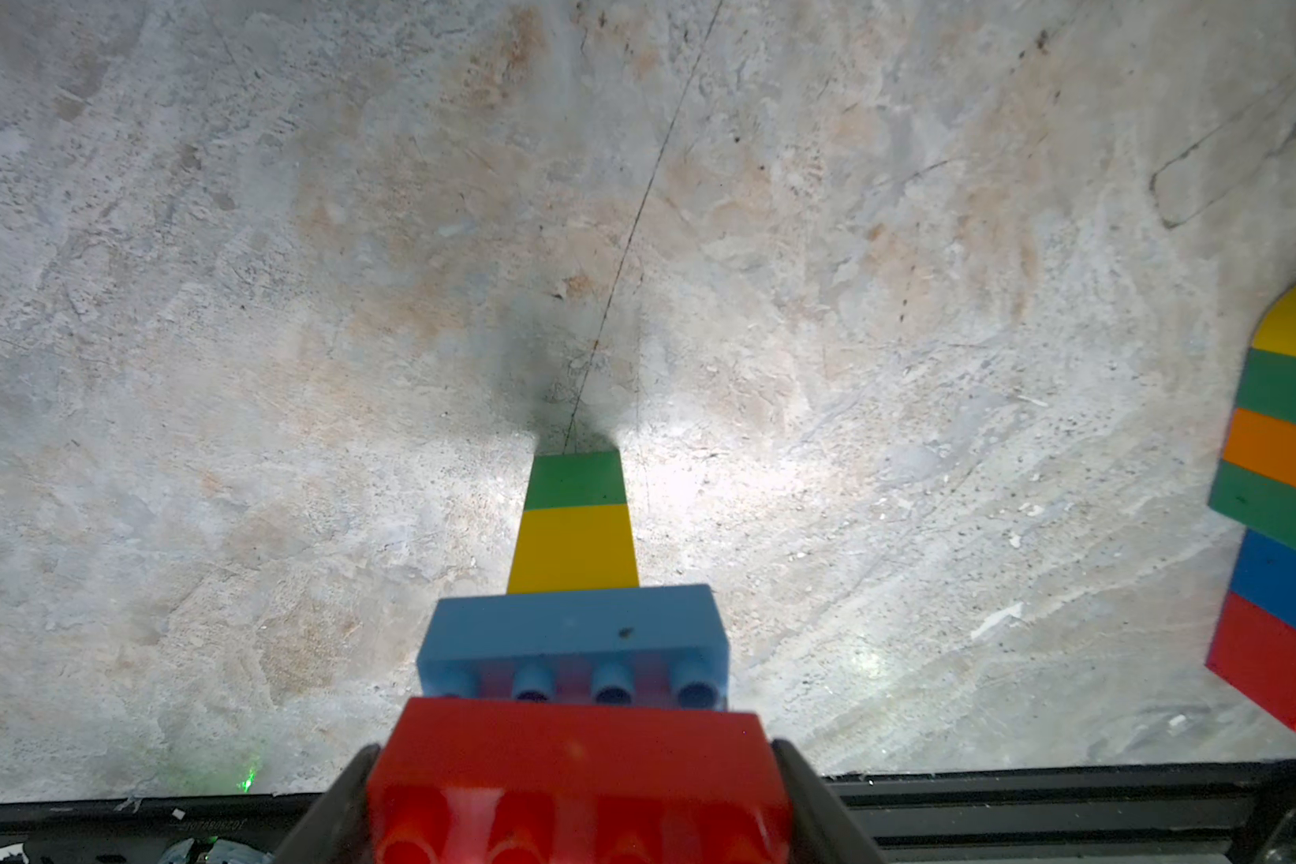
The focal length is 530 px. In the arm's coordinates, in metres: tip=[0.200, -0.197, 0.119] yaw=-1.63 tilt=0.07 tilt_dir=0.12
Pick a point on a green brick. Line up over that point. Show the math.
Green brick: at (572, 480)
Spot straight below the gripper: (576, 763)
Error right in the picture ≈ -0.003 m
Error up in the picture ≈ 0.010 m
Picture right, in the arm's axes = (cos(yaw), sin(yaw)) = (cos(-1.63), sin(-1.63)) = (-0.059, -0.998)
Picture up, in the arm's axes = (-sin(yaw), cos(yaw)) = (0.998, -0.059)
Move = error right * picture right + error up * picture up = -0.003 * (-0.059, -0.998) + 0.010 * (0.998, -0.059) = (0.010, 0.002) m
New position = tip + move = (0.200, -0.197) + (0.010, 0.002) = (0.210, -0.195) m
Length of the move = sqrt(0.010^2 + 0.002^2) = 0.010 m
Already lined up (within 0.02 m)? 0.010 < 0.02, so yes
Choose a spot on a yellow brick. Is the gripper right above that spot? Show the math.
Yellow brick: at (572, 542)
Spot straight below the gripper: (576, 763)
Error right in the picture ≈ -0.001 m
Error up in the picture ≈ 0.008 m
Picture right, in the arm's axes = (cos(yaw), sin(yaw)) = (cos(-1.63), sin(-1.63)) = (-0.059, -0.998)
Picture up, in the arm's axes = (-sin(yaw), cos(yaw)) = (0.998, -0.059)
Move = error right * picture right + error up * picture up = -0.001 * (-0.059, -0.998) + 0.008 * (0.998, -0.059) = (0.008, 0.001) m
New position = tip + move = (0.200, -0.197) + (0.008, 0.001) = (0.208, -0.196) m
Length of the move = sqrt(0.008^2 + 0.001^2) = 0.008 m
Lined up (within 0.02 m)? 0.008 < 0.02, so yes
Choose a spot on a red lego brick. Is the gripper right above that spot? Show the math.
Red lego brick: at (572, 815)
Spot straight below the gripper: (576, 763)
Error right in the picture ≈ 0.000 m
Error up in the picture ≈ 0.010 m (measured in the arm's xy plane; from this camera angle, the point appears below the landing spot)
Picture right, in the arm's axes = (cos(yaw), sin(yaw)) = (cos(-1.63), sin(-1.63)) = (-0.059, -0.998)
Picture up, in the arm's axes = (-sin(yaw), cos(yaw)) = (0.998, -0.059)
Move = error right * picture right + error up * picture up = 0.000 * (-0.059, -0.998) + 0.010 * (0.998, -0.059) = (0.010, -0.001) m
New position = tip + move = (0.200, -0.197) + (0.010, -0.001) = (0.210, -0.198) m
Length of the move = sqrt(0.010^2 + (-0.001)^2) = 0.010 m
Lined up (within 0.02 m)? 0.010 < 0.02, so yes
